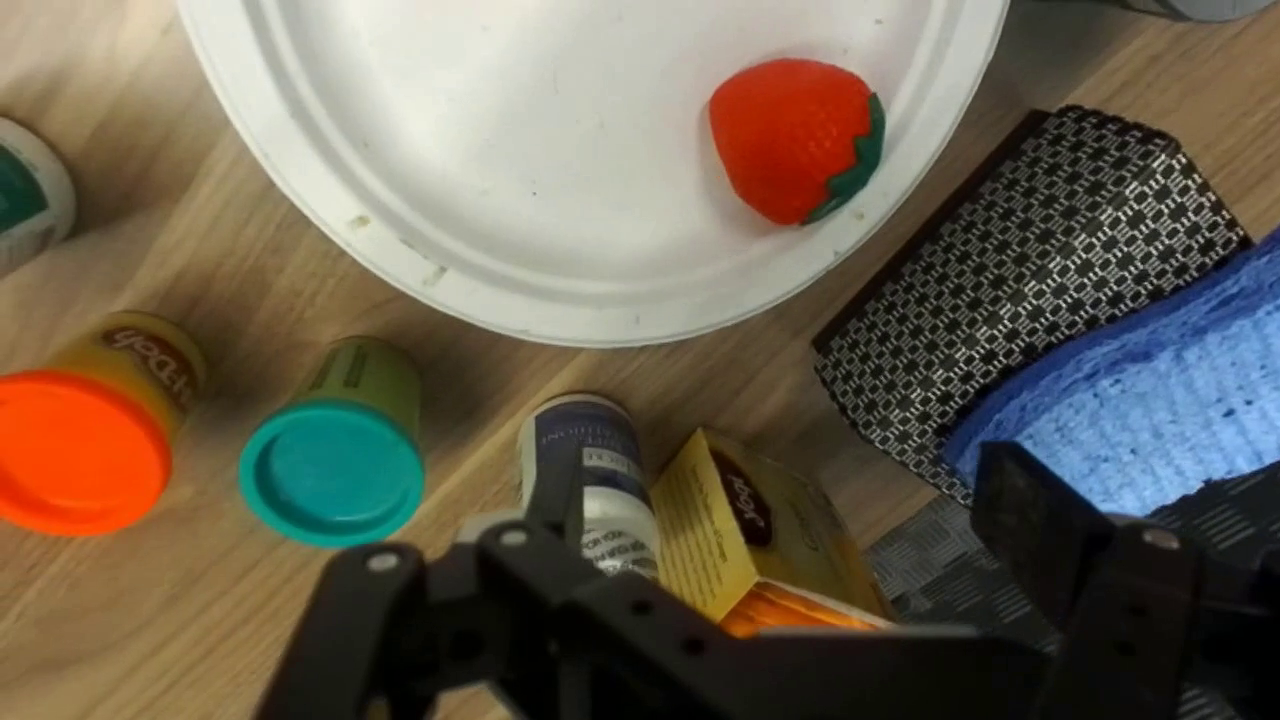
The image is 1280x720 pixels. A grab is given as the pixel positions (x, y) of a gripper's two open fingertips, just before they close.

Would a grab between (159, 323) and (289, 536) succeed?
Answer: No

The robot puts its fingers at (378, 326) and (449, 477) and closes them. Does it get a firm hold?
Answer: Yes

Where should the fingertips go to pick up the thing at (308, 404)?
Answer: [[233, 386], [462, 449]]

